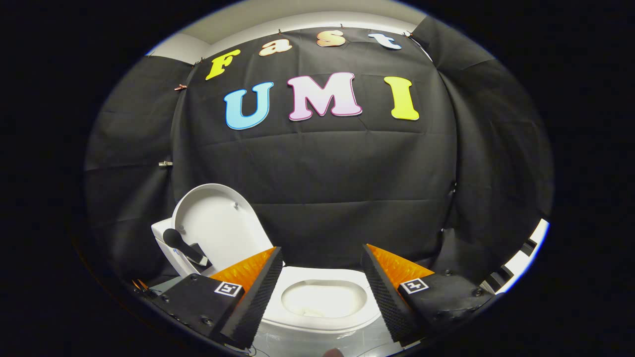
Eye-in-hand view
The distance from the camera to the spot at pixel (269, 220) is 84.7 centimetres.
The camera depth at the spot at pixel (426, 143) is 71.3 centimetres.
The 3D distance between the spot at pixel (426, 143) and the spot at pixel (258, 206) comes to 101.6 centimetres.
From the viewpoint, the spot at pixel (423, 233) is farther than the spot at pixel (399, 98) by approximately 12.8 centimetres.
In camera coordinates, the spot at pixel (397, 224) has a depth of 80.8 centimetres.
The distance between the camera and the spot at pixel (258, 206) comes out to 83.7 centimetres.
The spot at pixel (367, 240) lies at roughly 83.4 centimetres from the camera.
